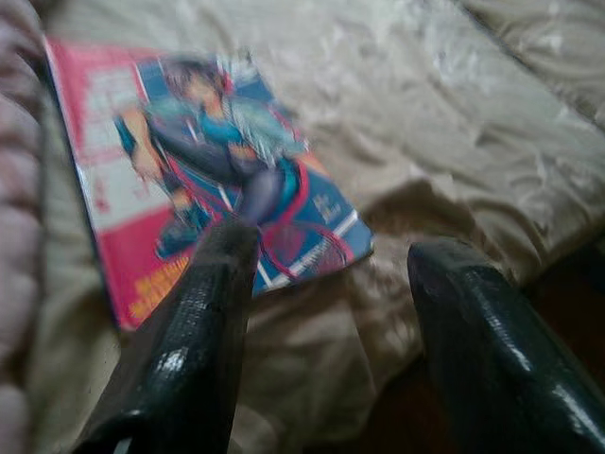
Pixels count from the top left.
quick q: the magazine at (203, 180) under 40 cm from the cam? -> yes
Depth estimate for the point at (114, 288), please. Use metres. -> The distance between the lens and the point at (114, 288) is 0.176 m.
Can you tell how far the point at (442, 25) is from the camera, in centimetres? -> Looking through the camera, the point at (442, 25) is about 73.2 cm away.
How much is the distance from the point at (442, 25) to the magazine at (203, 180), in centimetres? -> From the point at (442, 25) to the magazine at (203, 180) it is 70.3 cm.
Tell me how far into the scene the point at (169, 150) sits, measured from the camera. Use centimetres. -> From the lens, the point at (169, 150) is about 23.8 cm away.
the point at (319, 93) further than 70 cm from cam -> no
